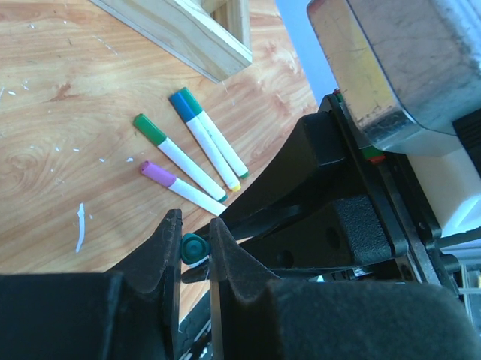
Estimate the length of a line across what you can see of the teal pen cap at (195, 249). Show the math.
Physical size ≈ 1.1 cm
Endpoints: (195, 235), (195, 262)
Apparent size = 262 - 235 = 27 px
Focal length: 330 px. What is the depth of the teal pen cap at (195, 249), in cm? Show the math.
Depth = focal length * physical size / apparent size = 330 * 1.1 / 27 = 13.4 cm
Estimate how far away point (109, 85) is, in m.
0.271
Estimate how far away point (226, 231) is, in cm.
11.9
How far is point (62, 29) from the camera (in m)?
0.250
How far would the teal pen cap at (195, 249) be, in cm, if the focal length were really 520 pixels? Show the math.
Depth = focal length * physical size / apparent size = 520 * 1.1 / 27 = 21.2 cm
